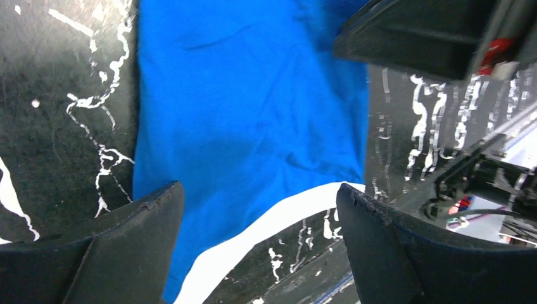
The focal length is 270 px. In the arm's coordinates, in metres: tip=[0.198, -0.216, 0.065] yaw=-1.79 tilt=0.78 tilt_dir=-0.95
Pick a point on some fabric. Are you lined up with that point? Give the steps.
Fabric: pixel (252, 133)
Spot straight below the gripper: (227, 165)
Offset right in the image ≈ 0.019 m
Offset up in the image ≈ 0.020 m
Image right, in the arm's axes = (cos(yaw), sin(yaw)) = (cos(-1.79), sin(-1.79)) = (-0.217, -0.976)
Image up, in the arm's axes = (-sin(yaw), cos(yaw)) = (0.976, -0.217)
Move = offset right × image right + offset up × image up = 0.019 × (-0.217, -0.976) + 0.020 × (0.976, -0.217) = (0.015, -0.023) m
Goal = tip + move = (0.198, -0.216) + (0.015, -0.023) = (0.213, -0.239) m
Distance to move = √(0.015² + (-0.023)²) = 0.027 m
Lined up (within 0.02 m)? 0.027 ≥ 0.02, so no
